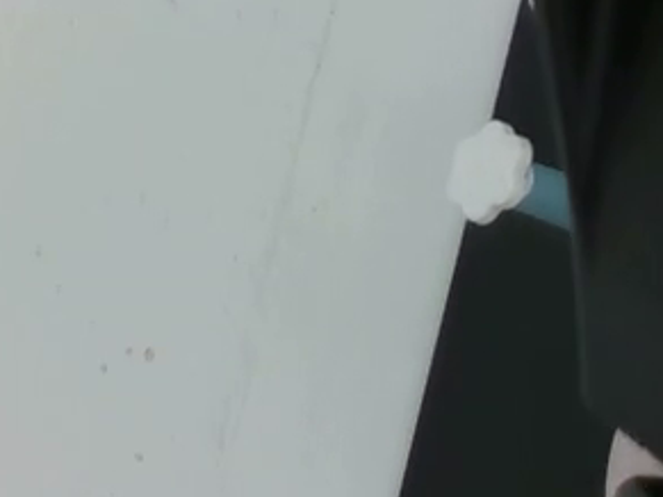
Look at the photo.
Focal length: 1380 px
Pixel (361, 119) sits 61.4 centimeters from the camera.
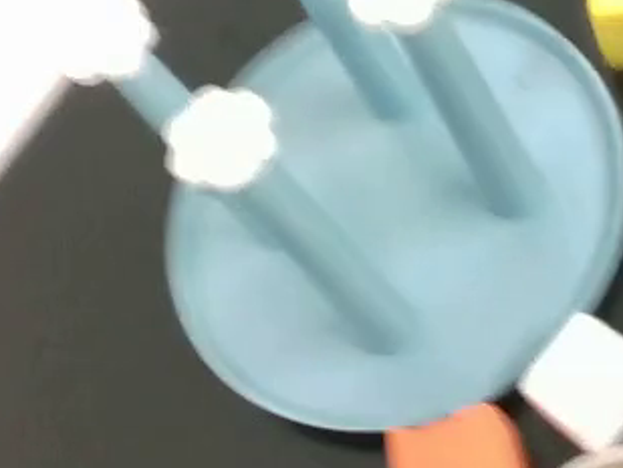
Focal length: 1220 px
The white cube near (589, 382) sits 39.1 centimeters from the camera.
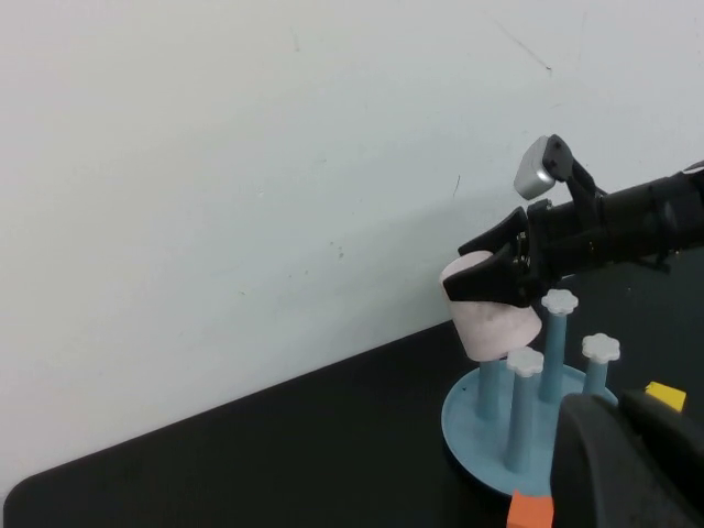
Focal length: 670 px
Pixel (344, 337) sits 78.6 centimeters from the camera.
